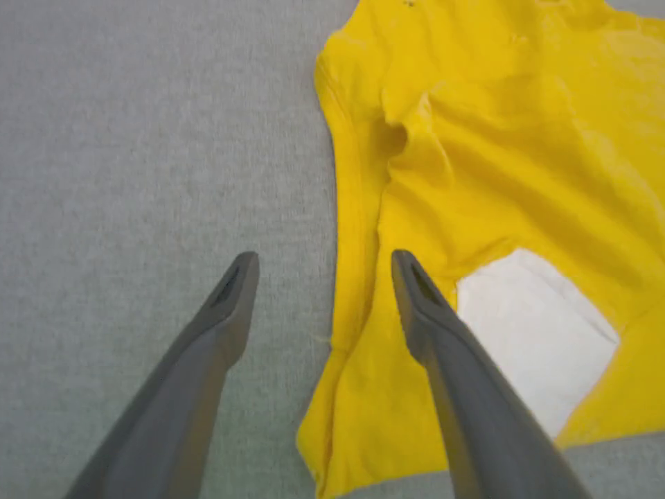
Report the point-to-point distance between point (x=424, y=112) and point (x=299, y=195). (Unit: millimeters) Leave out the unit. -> 64
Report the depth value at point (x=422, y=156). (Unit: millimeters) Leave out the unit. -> 144
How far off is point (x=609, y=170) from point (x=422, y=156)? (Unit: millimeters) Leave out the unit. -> 81
